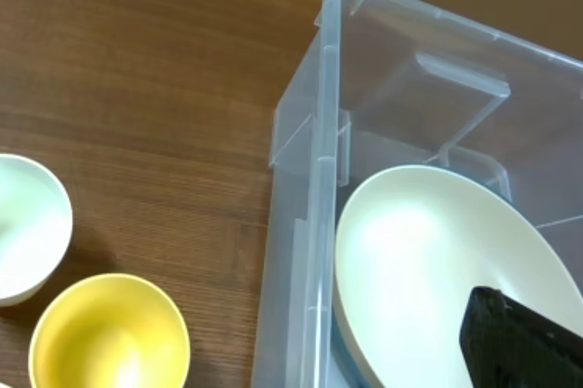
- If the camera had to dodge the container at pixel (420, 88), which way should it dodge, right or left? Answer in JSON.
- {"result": "left"}
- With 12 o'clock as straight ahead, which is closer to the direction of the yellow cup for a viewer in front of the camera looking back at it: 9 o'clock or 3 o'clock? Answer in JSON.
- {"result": "3 o'clock"}
